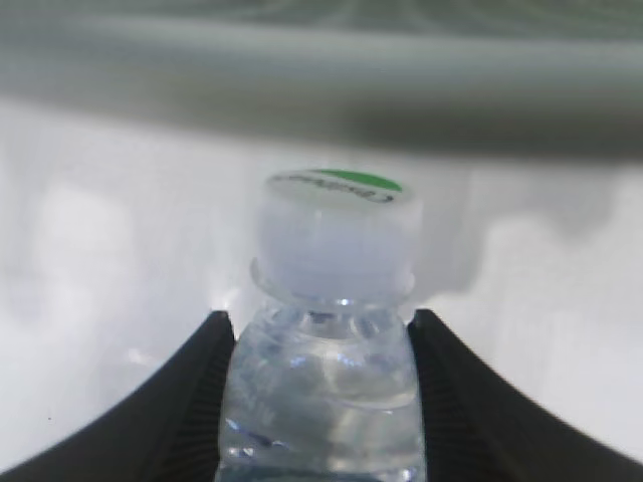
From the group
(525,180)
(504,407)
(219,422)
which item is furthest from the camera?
(525,180)

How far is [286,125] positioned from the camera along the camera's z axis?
11.8 cm

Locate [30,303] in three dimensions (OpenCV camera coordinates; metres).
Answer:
(-0.083, 0.023, 0.141)

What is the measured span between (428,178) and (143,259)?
0.256 feet

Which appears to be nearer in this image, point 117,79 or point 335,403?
point 335,403

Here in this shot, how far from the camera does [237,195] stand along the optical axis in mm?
125

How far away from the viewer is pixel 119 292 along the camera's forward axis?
0.451 ft

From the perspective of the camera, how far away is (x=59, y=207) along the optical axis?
130 mm

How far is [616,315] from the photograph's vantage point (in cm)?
12.8

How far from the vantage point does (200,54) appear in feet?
0.374

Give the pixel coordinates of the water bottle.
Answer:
[328,341]

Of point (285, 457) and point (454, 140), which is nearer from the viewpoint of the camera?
point (285, 457)

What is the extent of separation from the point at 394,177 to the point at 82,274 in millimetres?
89

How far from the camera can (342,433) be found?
91 millimetres

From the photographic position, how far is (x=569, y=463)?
0.203 feet

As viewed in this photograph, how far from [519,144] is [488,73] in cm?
1.8

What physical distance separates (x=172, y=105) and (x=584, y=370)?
127 millimetres

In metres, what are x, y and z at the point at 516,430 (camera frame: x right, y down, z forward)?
(0.027, 0.030, 0.071)

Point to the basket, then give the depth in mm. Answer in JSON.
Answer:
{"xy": [322, 71], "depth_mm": 113}
